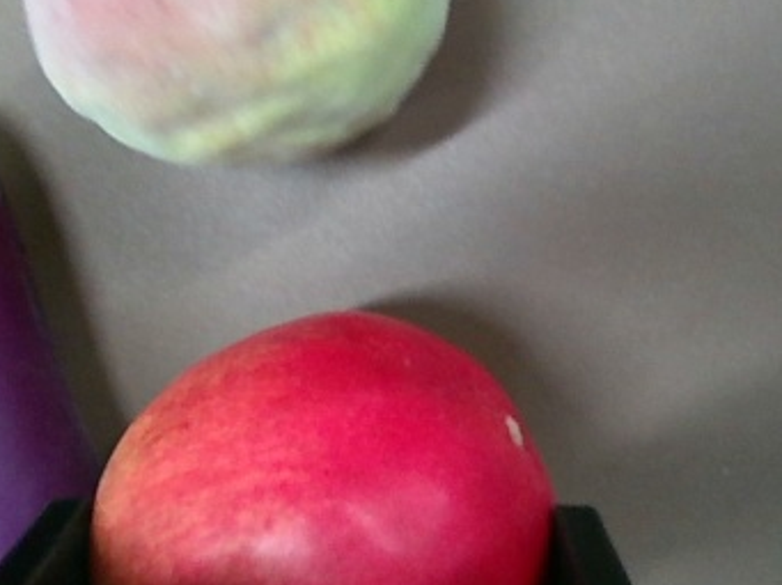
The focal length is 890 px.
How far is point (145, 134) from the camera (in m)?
0.15
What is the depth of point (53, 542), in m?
0.14
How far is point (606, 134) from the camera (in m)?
0.18
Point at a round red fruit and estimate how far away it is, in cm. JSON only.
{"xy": [324, 540], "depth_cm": 12.5}
